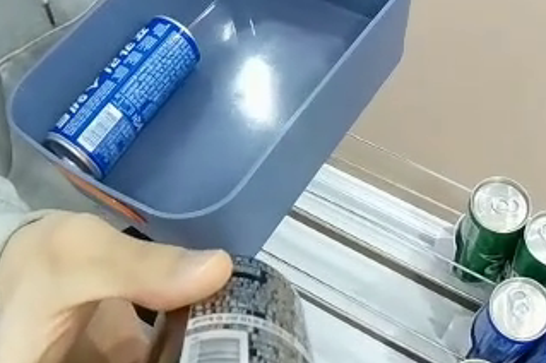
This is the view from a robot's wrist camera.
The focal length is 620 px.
Question: What width must the gripper clear to close on the single blue can?
[A] 6 inches
[B] 2 inches
[C] 3 inches
[D] 1 inch
Answer: [B]

Question: Give me the depth of the single blue can.
[A] 4 inches
[B] 8 inches
[C] 2 inches
[D] 17 inches
Answer: [D]

